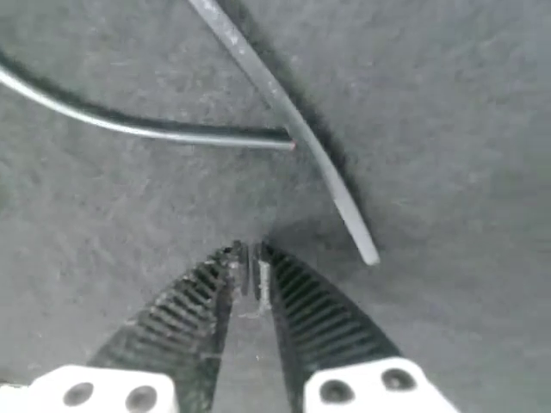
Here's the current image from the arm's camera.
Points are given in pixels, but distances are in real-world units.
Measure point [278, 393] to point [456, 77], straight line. 161 mm
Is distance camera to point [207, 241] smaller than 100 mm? No
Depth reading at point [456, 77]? 88 mm
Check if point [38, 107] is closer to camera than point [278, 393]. Yes
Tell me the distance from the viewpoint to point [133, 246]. 142 mm
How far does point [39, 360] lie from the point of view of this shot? 210 mm
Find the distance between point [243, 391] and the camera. 193 mm
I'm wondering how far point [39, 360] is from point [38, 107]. 160 mm
